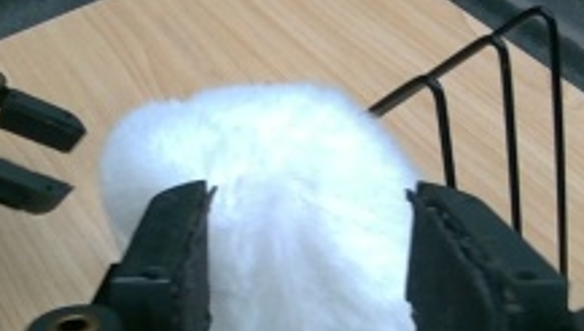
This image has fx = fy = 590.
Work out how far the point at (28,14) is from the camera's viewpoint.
143.9 cm, roughly.

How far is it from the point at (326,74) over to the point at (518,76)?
About 14.2 cm.

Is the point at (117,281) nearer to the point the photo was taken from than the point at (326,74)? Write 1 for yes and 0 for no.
1

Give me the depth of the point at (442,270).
Close to 8.8 cm.

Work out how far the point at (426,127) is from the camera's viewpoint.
Roughly 41.0 cm.

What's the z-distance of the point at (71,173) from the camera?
About 37.3 cm from the camera.

